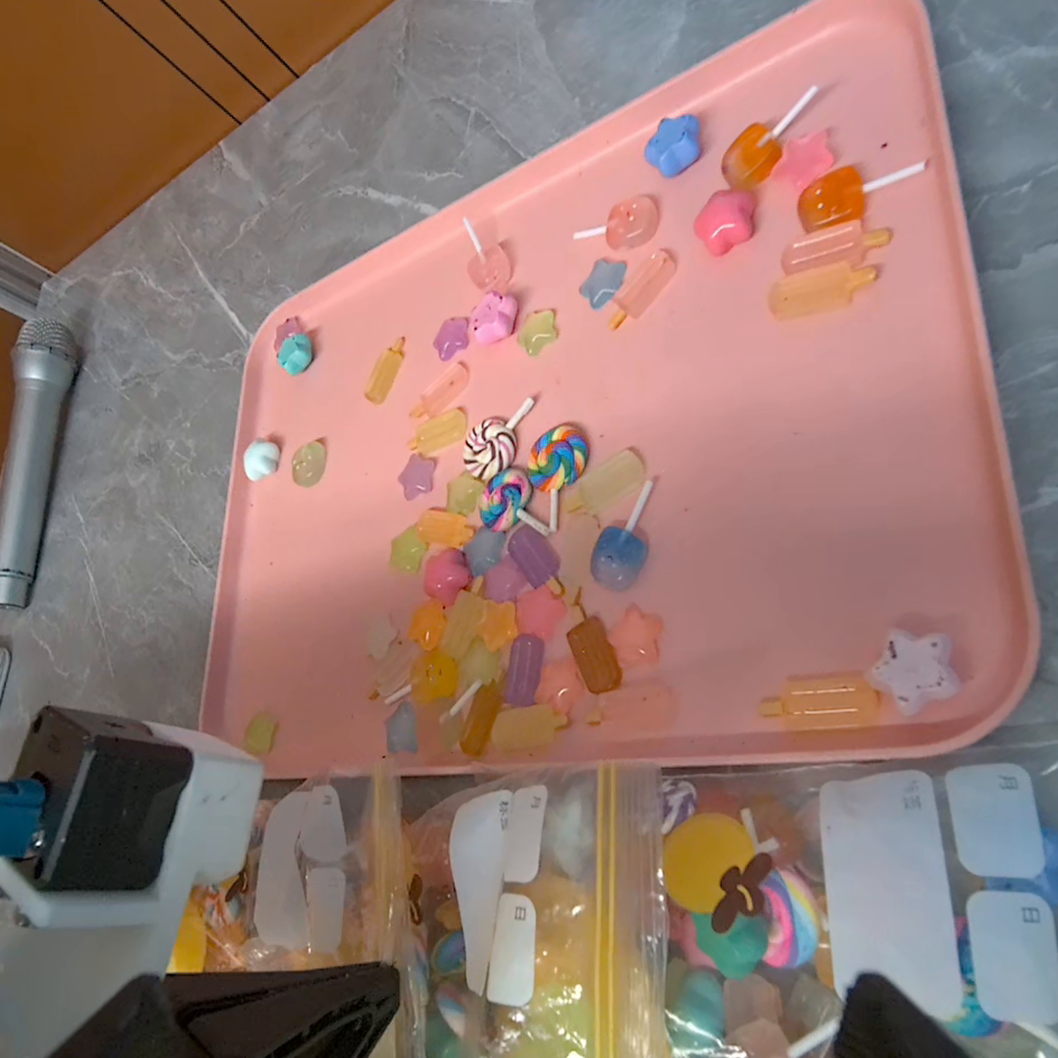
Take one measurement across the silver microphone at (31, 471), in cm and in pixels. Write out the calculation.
Real size ≈ 22.8 cm
Opposite edges: (16, 608), (49, 321)
Size in the image = √((49 − 16)² + (608 − 321)²) = 289 px
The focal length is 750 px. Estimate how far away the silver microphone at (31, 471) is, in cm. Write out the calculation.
Distance = focal length × real size / size in the image = 750 × 22.8 / 289 = 59.2 cm
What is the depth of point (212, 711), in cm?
41.6
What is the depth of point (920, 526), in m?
0.23
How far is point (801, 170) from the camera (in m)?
0.28
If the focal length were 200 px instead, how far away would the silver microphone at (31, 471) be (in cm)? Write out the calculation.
Distance = focal length × real size / size in the image = 200 × 22.8 / 289 = 15.8 cm
